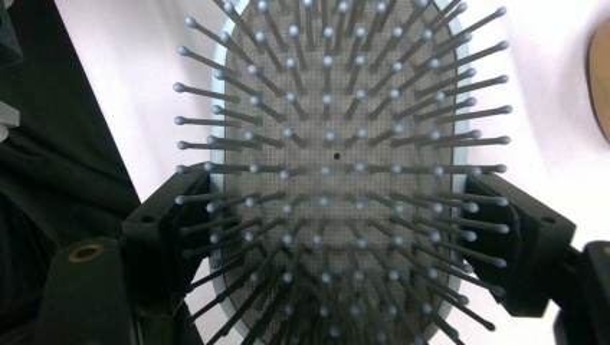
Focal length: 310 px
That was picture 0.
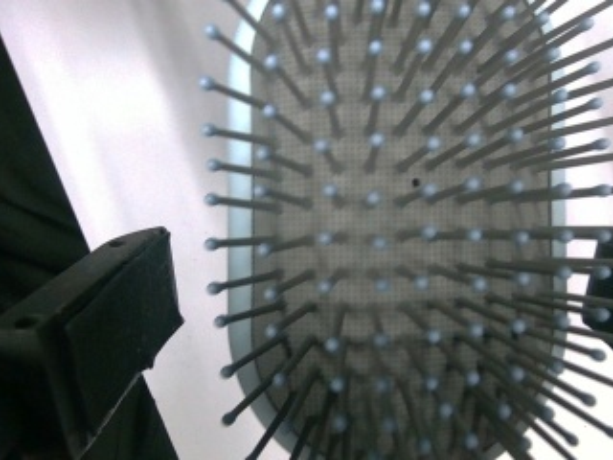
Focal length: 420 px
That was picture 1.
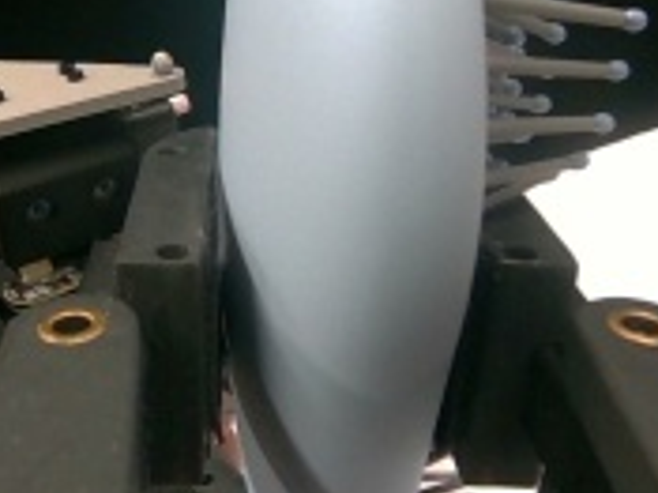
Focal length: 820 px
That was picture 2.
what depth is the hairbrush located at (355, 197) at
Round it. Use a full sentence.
From the lens, the hairbrush located at (355, 197) is about 3 inches away.
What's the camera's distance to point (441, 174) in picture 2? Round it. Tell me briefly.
The depth at point (441, 174) in picture 2 is 3 inches.
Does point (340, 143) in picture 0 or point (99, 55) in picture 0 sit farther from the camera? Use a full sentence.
Ranking point (340, 143) in picture 0 and point (99, 55) in picture 0 by depth, the farther comes out as point (99, 55) in picture 0.
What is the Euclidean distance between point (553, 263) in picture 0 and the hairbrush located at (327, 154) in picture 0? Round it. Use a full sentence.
The distance separating point (553, 263) in picture 0 and the hairbrush located at (327, 154) in picture 0 is roughly 2 inches.
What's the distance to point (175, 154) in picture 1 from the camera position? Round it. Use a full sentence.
The camera sees point (175, 154) in picture 1 at a depth of 8 inches.
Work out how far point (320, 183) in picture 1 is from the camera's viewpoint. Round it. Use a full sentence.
The range from the camera to point (320, 183) in picture 1 is 4 inches.
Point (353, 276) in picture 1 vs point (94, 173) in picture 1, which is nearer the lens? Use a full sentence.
In the comparison between point (353, 276) in picture 1 and point (94, 173) in picture 1, the closer to the camera is point (353, 276) in picture 1.
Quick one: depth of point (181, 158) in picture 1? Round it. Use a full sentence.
The estimated depth of point (181, 158) in picture 1 from the camera is 8 inches.
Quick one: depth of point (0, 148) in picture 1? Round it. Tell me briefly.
Point (0, 148) in picture 1 sits 10 inches from the camera.
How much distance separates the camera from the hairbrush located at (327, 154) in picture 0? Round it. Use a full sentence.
The hairbrush located at (327, 154) in picture 0 lies at roughly 3 inches from the camera.
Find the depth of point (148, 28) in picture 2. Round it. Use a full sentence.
In camera coordinates, point (148, 28) in picture 2 has a depth of 37 inches.
